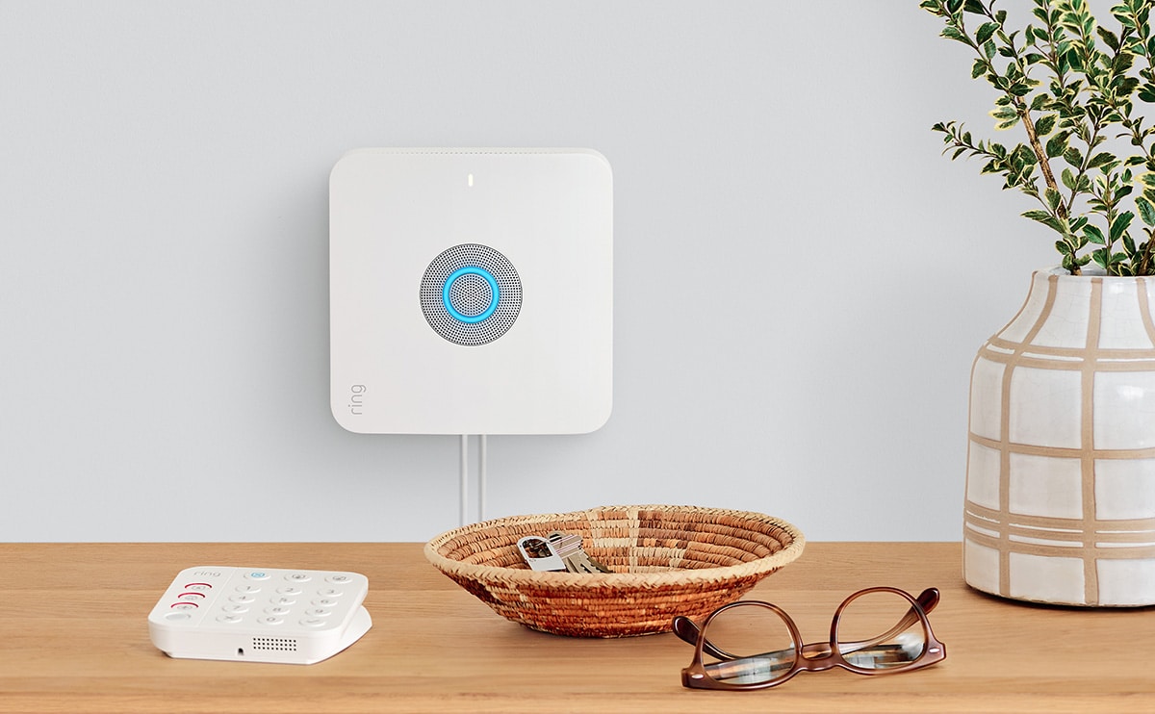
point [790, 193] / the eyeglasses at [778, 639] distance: 0.41m
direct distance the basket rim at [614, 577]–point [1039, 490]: 0.30m
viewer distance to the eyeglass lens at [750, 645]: 1.11m
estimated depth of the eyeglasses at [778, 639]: 1.12m
